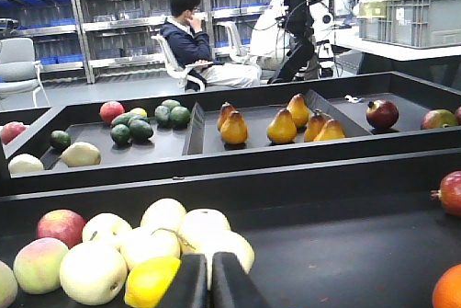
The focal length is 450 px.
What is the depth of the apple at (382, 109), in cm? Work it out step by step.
True size ≈ 7.6 cm
Edges: (382, 99), (382, 129)
Size in the image = 129 − 99 = 30 px
Depth = focal length × true size ÷ size in the image = 450 × 7.6 ÷ 30 = 114.0 cm
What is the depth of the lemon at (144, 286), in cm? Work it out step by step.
True size ≈ 7.0 cm
Edges: (133, 306), (162, 257)
Size in the image = √((162 − 133)² + (306 − 257)²) = 57 px
Depth = focal length × true size ÷ size in the image = 450 × 7.0 ÷ 57 = 55.3 cm
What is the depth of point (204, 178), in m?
0.816
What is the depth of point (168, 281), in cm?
56.4
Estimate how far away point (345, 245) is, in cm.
69.2
